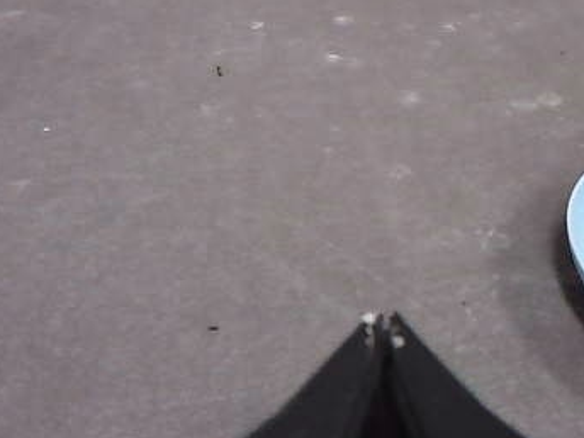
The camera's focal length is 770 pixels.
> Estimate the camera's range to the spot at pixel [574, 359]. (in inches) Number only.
11.1
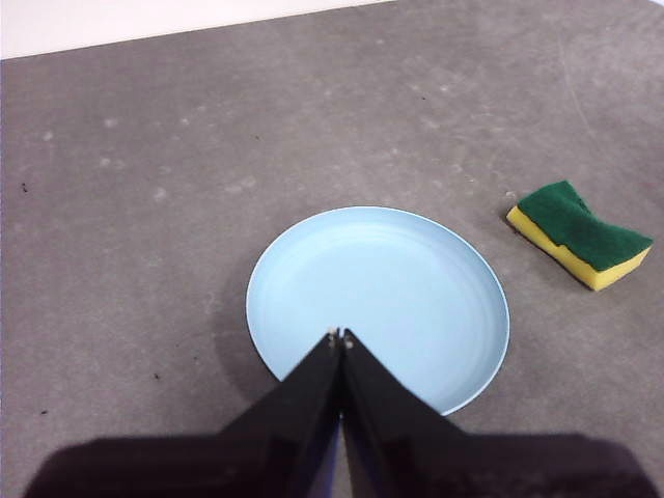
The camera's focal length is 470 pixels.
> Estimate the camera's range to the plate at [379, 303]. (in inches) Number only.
15.3
